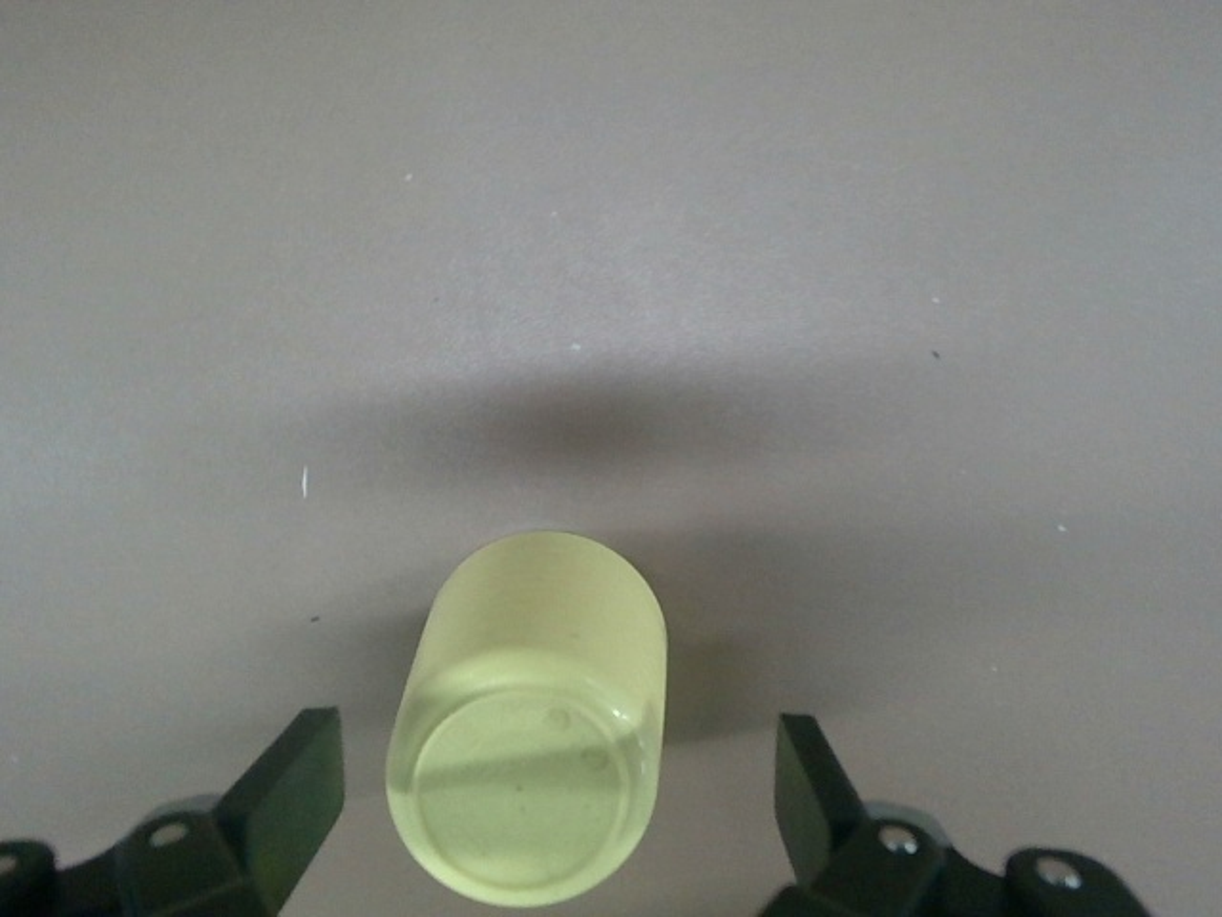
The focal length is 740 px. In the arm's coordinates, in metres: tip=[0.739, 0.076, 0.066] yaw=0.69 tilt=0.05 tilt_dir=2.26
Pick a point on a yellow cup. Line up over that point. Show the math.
Yellow cup: at (535, 726)
Spot straight below the gripper: (567, 730)
Error right in the picture ~ -0.005 m
Error up in the picture ~ 0.010 m
Picture right, in the arm's axes = (cos(yaw), sin(yaw)) = (cos(0.69), sin(0.69)) = (0.771, 0.637)
Picture up, in the arm's axes = (-sin(yaw), cos(yaw)) = (-0.637, 0.771)
Move = error right * picture right + error up * picture up = -0.005 * (0.771, 0.637) + 0.010 * (-0.637, 0.771) = (-0.010, 0.005) m
Goal = tip + move = (0.739, 0.076) + (-0.010, 0.005) = (0.729, 0.081) m
Distance to move = sqrt((-0.010)**2 + 0.005**2) = 0.011 m
Lined up to begin with (within 0.02 m)? 0.011 < 0.02, so yes
